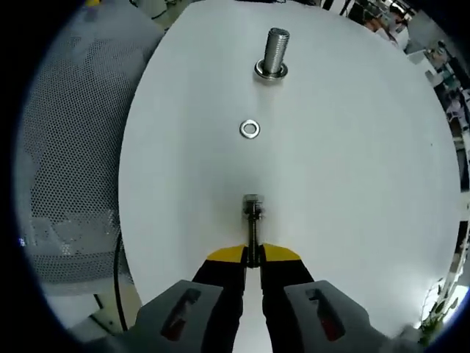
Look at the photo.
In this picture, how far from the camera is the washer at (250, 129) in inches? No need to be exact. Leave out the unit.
6
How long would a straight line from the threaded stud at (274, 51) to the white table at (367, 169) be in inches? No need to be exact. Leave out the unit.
6
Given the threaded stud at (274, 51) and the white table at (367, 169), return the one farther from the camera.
white table
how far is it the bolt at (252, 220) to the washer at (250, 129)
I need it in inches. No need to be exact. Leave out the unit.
3
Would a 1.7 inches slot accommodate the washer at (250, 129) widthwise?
Yes.
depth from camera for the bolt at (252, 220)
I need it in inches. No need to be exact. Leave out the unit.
5
